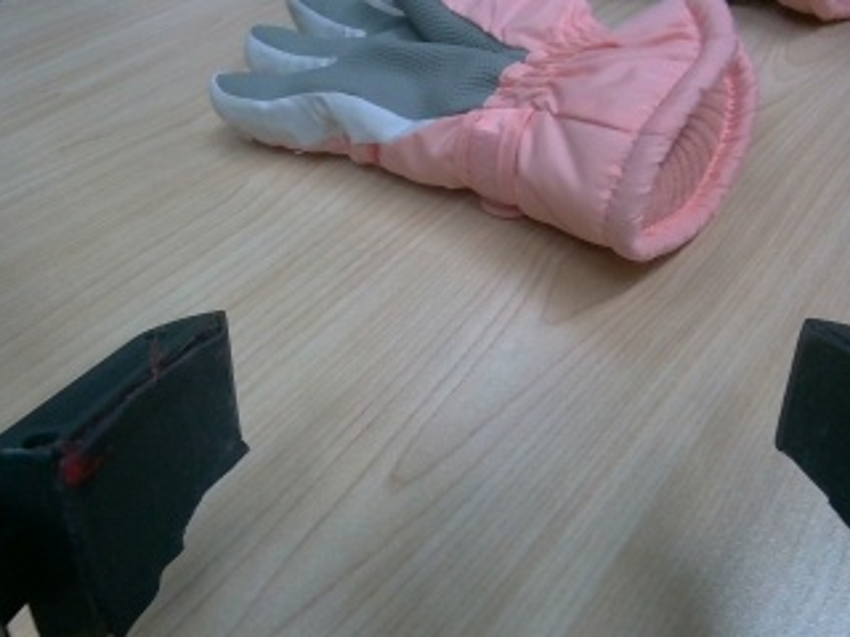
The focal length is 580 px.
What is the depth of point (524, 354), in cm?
15.1
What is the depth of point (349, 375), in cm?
15.2
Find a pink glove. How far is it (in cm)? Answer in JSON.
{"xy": [543, 110], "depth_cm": 16.5}
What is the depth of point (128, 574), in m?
0.066
